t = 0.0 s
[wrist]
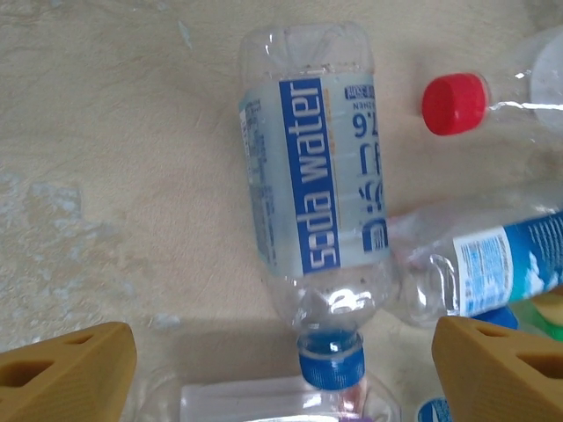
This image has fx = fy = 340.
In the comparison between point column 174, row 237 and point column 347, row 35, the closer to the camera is point column 347, row 35.
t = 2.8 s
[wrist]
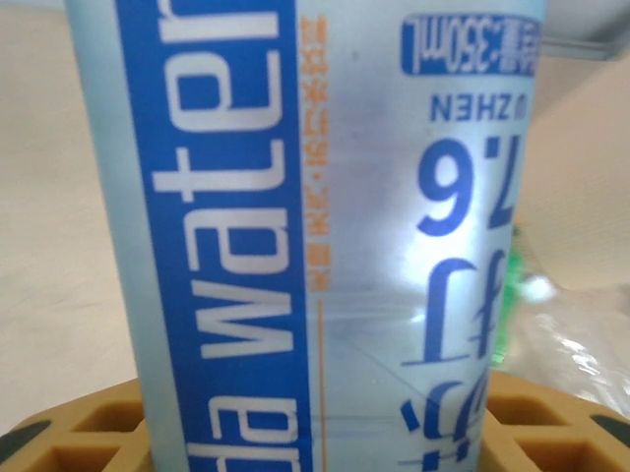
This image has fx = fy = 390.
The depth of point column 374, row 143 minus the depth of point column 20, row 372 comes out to -21.6 centimeters.
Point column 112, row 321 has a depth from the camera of 28.3 centimeters.
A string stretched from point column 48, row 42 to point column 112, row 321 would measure 25.1 centimeters.
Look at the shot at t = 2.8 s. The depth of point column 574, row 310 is 44.1 centimeters.
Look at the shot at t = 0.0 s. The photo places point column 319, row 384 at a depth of 16.3 centimeters.
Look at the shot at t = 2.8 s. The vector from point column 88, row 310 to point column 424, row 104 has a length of 30.6 centimeters.
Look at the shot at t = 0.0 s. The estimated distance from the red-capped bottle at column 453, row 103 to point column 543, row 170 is 11.5 centimeters.
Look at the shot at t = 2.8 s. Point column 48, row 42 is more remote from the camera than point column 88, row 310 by 5.2 centimeters.
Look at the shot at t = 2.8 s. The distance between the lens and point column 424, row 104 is 3.8 centimeters.
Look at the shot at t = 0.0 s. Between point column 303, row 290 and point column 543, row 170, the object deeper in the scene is point column 543, row 170.
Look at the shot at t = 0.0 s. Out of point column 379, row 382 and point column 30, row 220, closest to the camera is point column 30, row 220.
